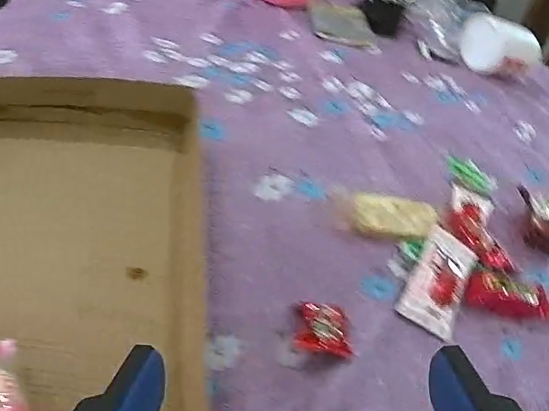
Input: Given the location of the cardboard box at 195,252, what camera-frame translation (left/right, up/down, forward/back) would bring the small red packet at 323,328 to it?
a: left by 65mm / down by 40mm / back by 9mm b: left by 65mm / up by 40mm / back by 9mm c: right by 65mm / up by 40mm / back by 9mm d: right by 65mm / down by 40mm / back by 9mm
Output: b
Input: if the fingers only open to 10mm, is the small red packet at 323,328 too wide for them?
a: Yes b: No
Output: a
